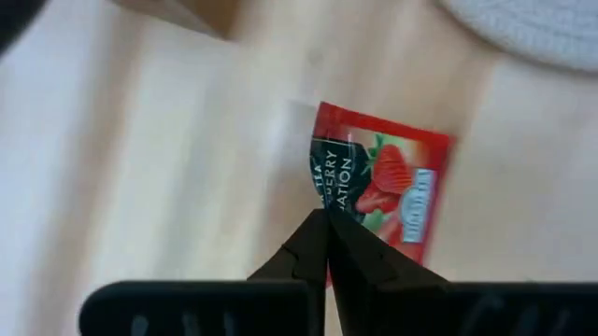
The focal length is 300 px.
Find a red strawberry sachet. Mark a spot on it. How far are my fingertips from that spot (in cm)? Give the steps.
Where the fingertips would meet: pixel (329, 223), depth ≈ 11.0 cm
Red strawberry sachet: pixel (378, 159), depth ≈ 13.0 cm
Ahead = object depth − fingertip depth = 13.0 − 11.0 = 2.0 cm
Right of the fingertips ≈ 2.3 cm
Down from the fingertips ≈ -2.4 cm
Total distance = √(ahead² + right² + down²) = √(2.0² + 2.3² + (-2.4)²) = 3.9 cm
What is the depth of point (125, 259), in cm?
18.0
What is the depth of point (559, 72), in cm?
12.5
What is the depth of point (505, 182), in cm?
13.2
